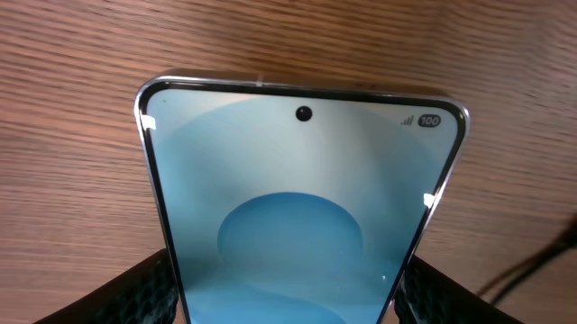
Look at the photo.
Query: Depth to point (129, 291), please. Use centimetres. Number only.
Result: 6.9
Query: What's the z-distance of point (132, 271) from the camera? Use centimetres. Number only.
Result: 7.6
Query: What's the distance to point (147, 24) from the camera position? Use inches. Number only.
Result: 3.8
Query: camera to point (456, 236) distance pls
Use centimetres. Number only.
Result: 14.5
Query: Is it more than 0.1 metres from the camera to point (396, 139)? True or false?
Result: false
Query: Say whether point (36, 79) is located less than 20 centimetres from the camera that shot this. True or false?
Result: true
